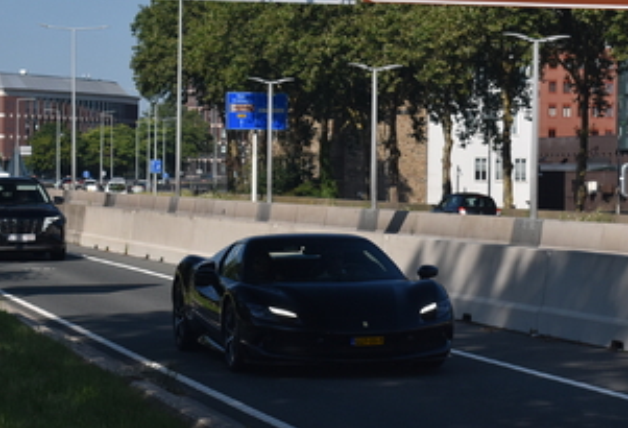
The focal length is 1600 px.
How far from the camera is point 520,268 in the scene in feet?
60.3

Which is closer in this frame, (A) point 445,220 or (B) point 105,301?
(B) point 105,301

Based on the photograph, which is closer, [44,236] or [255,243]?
[255,243]

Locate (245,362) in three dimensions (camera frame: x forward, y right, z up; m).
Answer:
(13.96, -0.60, -1.29)

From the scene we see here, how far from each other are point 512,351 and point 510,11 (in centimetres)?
4748

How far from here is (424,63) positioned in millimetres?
71724

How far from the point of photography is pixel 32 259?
3448 centimetres

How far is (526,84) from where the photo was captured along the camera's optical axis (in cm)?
7538

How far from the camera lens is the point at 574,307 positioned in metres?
17.0

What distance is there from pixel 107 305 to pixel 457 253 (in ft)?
16.2

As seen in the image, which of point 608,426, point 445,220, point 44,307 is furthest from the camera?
point 445,220

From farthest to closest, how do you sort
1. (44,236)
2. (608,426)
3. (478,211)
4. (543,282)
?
(478,211) > (44,236) > (543,282) > (608,426)

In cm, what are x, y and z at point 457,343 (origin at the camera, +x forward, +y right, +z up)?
(1673, 151, -136)

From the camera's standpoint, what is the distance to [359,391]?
12892 mm

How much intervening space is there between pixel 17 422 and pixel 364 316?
426cm

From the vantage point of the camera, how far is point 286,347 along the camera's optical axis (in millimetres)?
13569

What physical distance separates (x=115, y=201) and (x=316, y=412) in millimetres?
57792

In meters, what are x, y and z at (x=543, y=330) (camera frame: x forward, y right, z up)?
(17.51, 2.52, -1.28)

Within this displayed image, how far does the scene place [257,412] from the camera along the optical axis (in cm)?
1159

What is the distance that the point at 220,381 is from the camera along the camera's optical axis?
13530 mm

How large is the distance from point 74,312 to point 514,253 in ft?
19.1

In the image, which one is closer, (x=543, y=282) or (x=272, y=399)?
(x=272, y=399)

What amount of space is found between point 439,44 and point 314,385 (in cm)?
5375
